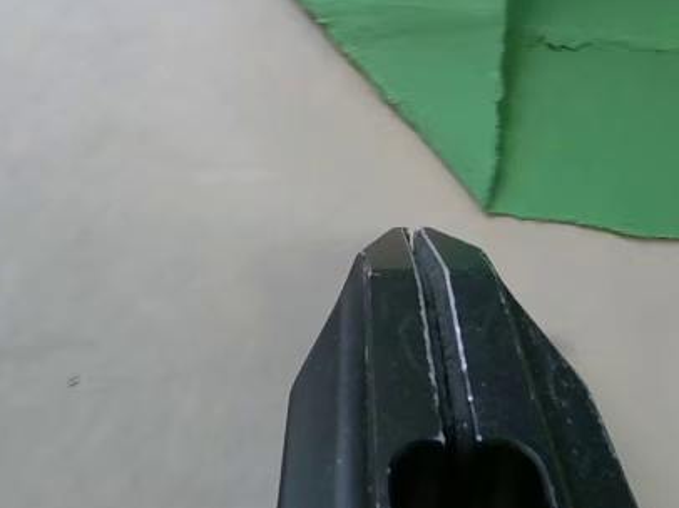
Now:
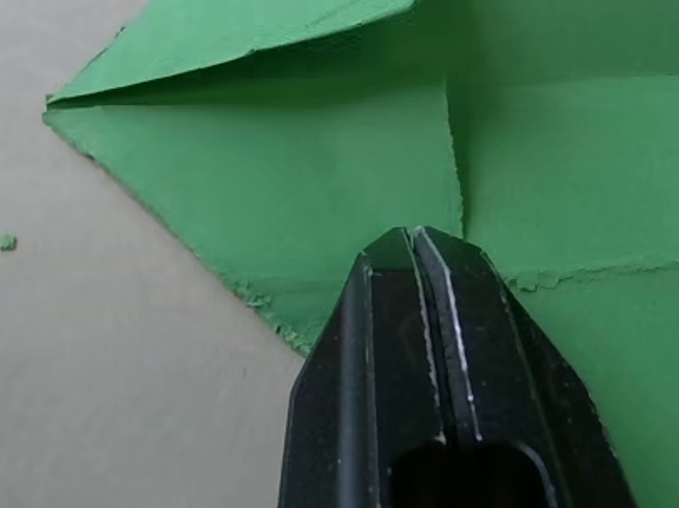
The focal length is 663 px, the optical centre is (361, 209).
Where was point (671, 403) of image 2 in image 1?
[619, 174]
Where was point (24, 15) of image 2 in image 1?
out of view
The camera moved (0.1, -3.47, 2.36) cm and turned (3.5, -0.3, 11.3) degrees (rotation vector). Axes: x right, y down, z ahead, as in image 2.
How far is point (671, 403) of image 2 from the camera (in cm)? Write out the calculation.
In image 1: (619, 174)
Lens distortion: small
Without the rotation = (619, 174) rotated by (-3.5, 0.3, -11.3) degrees = (614, 164)
Parallax in y = 164 − 403 = -239 px
Pixels from centre = 164 − 209 = -45 px
Depth = (focal length × move down − pixels from centre × move ahead) ÷ parallax = (663 × (-3.47) − (-45) × 2.36) ÷ (-239) = (-2300.61 − (-106.2)) ÷ (-239) = -2194.41 ÷ (-239) = 9.2 cm
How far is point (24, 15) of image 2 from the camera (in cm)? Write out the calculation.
In image 1: out of view, so can't triangulate
Depth by eye ≈ 13.3 cm
